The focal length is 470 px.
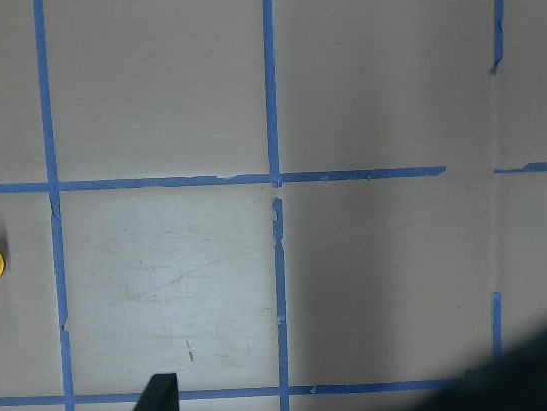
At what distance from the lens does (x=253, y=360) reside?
50.7 centimetres

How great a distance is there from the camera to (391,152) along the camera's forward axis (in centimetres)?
46.7

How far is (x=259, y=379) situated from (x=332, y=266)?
151 mm

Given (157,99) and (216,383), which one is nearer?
(157,99)

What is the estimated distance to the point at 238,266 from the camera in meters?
0.490

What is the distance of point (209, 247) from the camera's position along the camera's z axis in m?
0.487

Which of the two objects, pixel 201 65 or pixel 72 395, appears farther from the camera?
pixel 72 395

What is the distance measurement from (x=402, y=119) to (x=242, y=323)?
0.881 feet

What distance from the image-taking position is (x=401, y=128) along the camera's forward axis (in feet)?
1.517

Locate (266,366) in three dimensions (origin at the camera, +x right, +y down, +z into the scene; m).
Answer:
(-0.007, 0.175, 0.508)

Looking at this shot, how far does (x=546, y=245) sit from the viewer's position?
480mm

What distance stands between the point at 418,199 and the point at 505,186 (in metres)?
0.089

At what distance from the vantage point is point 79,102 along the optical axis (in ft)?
1.522

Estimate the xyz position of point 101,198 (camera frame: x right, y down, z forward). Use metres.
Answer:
(-0.175, -0.007, 0.480)

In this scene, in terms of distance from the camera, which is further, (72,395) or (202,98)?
(72,395)

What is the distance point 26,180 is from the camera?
1.568ft

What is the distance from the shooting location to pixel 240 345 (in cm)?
50.5

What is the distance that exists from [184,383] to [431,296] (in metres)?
0.284

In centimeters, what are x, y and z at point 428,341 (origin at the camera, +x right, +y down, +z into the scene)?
(16.7, 14.7, 50.0)

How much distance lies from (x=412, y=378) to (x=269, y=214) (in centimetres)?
24.0

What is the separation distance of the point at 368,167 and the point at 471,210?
116 millimetres
